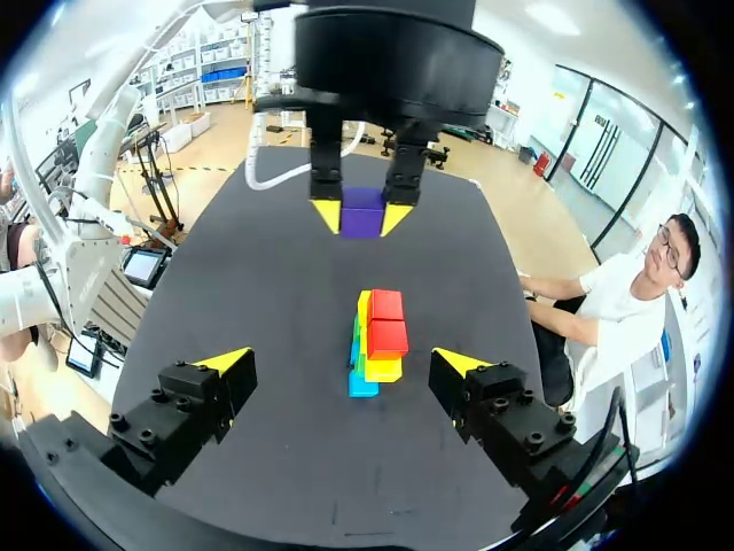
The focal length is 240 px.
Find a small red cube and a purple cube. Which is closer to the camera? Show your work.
Small red cube: at (385, 333), depth ≈ 20.5 cm
Purple cube: at (362, 206), depth ≈ 17.7 cm
Comparison: 17.7 < 20.5
Answer: purple cube
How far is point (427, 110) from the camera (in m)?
0.05
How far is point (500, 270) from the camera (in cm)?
42.9
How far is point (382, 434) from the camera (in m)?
0.24
